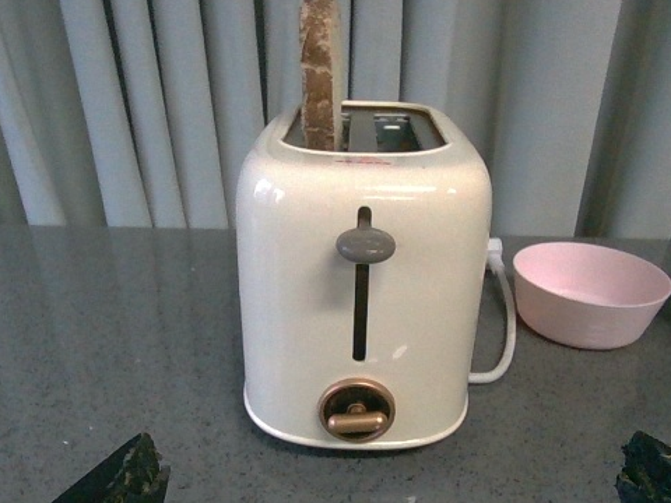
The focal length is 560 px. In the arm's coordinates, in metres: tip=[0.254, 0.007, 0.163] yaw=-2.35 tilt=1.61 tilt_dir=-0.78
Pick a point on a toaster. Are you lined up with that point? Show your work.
Toaster: pixel (361, 316)
Spot straight below the gripper: below the picture
Gap right in the picture ≈ 0.008 m
Gap up in the picture ≈ 0.151 m
Picture right, in the arm's axes = (cos(yaw), sin(yaw)) = (cos(-2.35), sin(-2.35)) = (-0.703, -0.711)
Picture up, in the arm's axes = (-sin(yaw), cos(yaw)) = (0.711, -0.703)
Move = gap right × picture right + gap up × picture up = 0.008 × (-0.703, -0.711) + 0.151 × (0.711, -0.703) = (0.102, -0.112) m
Target = tip + move = (0.254, 0.007) + (0.102, -0.112) = (0.356, -0.105) m
Distance to move = √(0.102² + (-0.112)²) = 0.151 m
Lined up (within 0.02 m)? 0.151 ≥ 0.02, so no
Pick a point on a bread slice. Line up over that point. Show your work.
Bread slice: pixel (320, 66)
Spot straight below the gripper: below the picture
Gap right in the picture ≈ -0.014 m
Gap up in the picture ≈ 0.245 m
Picture right, in the arm's axes = (cos(yaw), sin(yaw)) = (cos(-2.35), sin(-2.35)) = (-0.703, -0.711)
Picture up, in the arm's axes = (-sin(yaw), cos(yaw)) = (0.711, -0.703)
Move = gap right × picture right + gap up × picture up = -0.014 × (-0.703, -0.711) + 0.245 × (0.711, -0.703) = (0.184, -0.162) m
Target = tip + move = (0.254, 0.007) + (0.184, -0.162) = (0.438, -0.155) m
Distance to move = √(0.184² + (-0.162)²) = 0.245 m
Already lined up (within 0.02 m)? 0.245 ≥ 0.02, so no
